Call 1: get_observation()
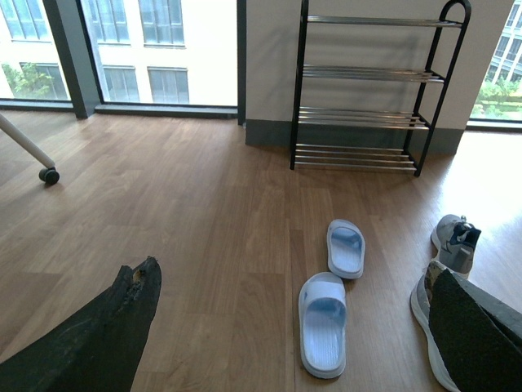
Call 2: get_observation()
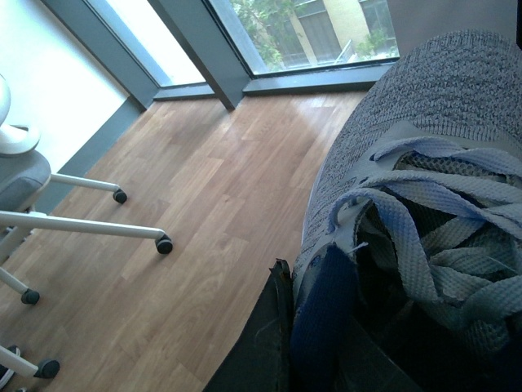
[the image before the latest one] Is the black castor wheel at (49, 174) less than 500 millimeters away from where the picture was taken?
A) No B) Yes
A) No
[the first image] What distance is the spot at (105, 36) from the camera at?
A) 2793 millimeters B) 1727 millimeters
B) 1727 millimeters
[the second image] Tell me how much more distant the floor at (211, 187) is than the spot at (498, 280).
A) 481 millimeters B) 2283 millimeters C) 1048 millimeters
C) 1048 millimeters
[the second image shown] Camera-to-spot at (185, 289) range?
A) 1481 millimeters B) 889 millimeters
B) 889 millimeters
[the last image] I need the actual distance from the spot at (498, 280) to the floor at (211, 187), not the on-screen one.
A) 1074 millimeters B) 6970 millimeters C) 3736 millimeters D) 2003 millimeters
A) 1074 millimeters
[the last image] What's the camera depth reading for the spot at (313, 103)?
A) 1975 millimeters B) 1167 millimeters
B) 1167 millimeters
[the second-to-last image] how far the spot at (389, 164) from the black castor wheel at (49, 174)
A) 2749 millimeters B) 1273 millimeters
B) 1273 millimeters
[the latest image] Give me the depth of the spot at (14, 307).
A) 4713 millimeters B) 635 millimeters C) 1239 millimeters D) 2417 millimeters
C) 1239 millimeters
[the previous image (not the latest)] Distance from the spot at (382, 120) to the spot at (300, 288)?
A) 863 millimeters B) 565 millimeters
A) 863 millimeters
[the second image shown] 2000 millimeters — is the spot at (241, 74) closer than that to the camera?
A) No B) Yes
B) Yes
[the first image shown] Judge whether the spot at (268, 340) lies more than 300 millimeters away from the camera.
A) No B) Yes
B) Yes
